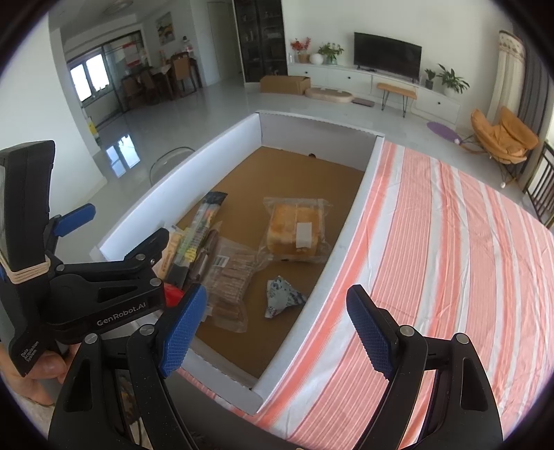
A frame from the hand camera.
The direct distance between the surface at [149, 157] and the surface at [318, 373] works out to 225.7 cm.
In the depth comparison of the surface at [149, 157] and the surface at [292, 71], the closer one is the surface at [149, 157].
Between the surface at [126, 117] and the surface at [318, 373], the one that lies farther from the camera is the surface at [126, 117].
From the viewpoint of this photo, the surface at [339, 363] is 21.4 cm away.
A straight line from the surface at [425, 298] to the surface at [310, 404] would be 21.7 cm long.
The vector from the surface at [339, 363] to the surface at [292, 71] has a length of 317.5 cm.
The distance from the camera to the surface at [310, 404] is 18.4 cm.
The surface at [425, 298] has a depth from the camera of 24.6 cm.
